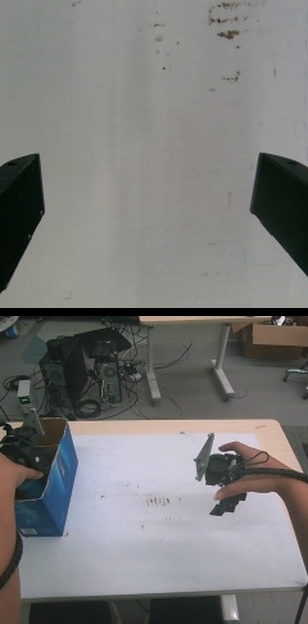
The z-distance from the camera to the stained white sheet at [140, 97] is 21.7 centimetres.
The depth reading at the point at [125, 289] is 23.3 centimetres.
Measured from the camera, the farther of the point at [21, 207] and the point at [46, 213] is the point at [46, 213].
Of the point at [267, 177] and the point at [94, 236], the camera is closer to the point at [267, 177].
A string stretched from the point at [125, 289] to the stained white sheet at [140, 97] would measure 16.0 centimetres.
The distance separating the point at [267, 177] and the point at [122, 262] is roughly 16.7 centimetres.
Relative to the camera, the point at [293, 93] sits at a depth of 23.3 centimetres.
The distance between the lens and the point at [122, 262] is 23.0 centimetres.
